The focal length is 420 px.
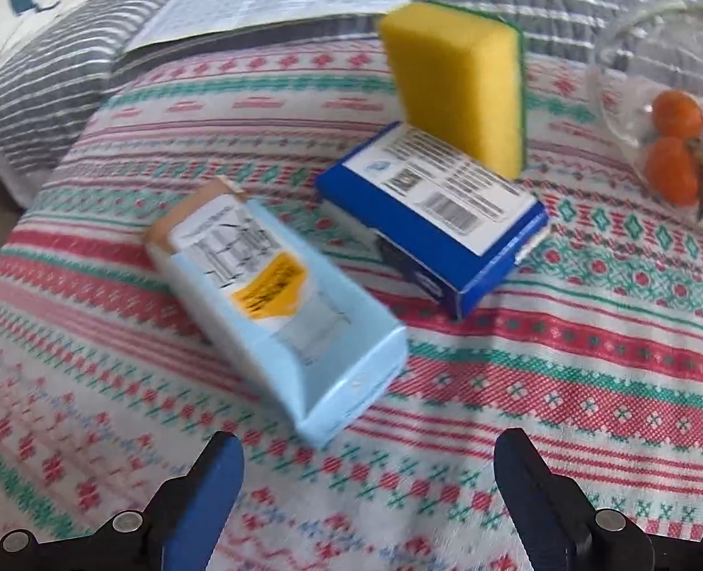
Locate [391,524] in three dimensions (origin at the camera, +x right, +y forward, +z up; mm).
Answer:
(13, 126, -80)

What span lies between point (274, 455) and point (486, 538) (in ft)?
0.270

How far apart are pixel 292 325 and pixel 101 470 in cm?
11.7

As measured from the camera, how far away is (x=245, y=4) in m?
0.316

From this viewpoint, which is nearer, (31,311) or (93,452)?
(93,452)

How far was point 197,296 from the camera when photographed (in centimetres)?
14.4

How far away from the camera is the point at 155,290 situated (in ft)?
0.664

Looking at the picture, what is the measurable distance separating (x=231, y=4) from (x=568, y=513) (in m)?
0.432

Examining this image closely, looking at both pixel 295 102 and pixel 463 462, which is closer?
pixel 463 462

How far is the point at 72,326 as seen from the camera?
0.202 metres

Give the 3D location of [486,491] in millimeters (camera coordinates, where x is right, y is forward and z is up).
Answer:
(45, 125, -68)

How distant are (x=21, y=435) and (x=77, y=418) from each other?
0.159 ft

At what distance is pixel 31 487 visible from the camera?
0.152 meters

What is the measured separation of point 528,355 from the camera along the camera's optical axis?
0.148 metres

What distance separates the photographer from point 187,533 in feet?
0.197

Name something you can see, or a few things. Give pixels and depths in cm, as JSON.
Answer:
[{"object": "dark blue box", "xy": [438, 216], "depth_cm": 16.5}, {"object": "yellow sponge", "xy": [461, 85], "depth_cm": 14.7}, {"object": "light blue carton", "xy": [279, 301], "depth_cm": 13.9}]

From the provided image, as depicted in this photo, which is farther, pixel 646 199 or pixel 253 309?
pixel 646 199

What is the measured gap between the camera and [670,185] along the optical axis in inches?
6.63
